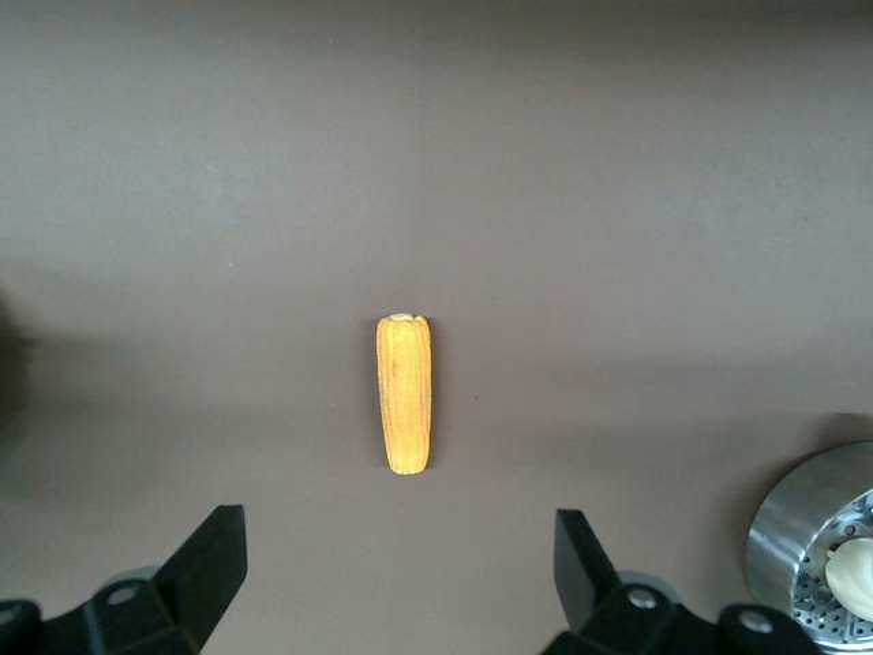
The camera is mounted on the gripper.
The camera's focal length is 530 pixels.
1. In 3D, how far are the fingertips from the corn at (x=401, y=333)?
33 cm.
